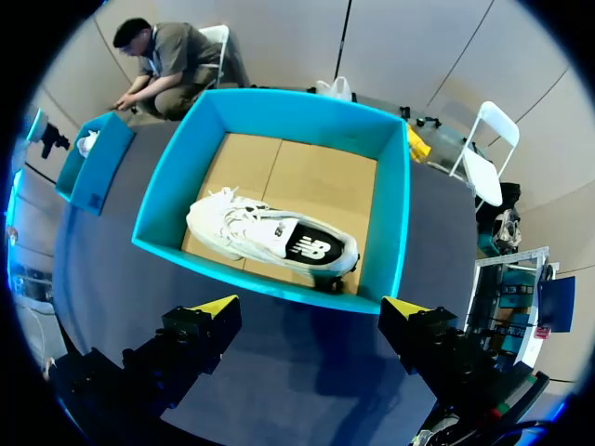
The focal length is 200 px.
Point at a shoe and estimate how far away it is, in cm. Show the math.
Position in the image: (238, 227)
Endpoints: (263, 261), (283, 211)
Size in pixels = √((283 - 263)² + (261 - 211)²) = 54 px
Real size ≈ 7.1 cm
Distance = focal length × real size / size in pixels = 200 × 7.1 / 54 = 26.3 cm
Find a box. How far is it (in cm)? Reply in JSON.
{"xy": [307, 118], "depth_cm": 31.9}
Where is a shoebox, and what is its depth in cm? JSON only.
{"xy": [325, 132], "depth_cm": 34.7}
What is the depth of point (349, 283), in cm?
34.0
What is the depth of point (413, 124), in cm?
141.8
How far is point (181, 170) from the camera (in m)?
0.286
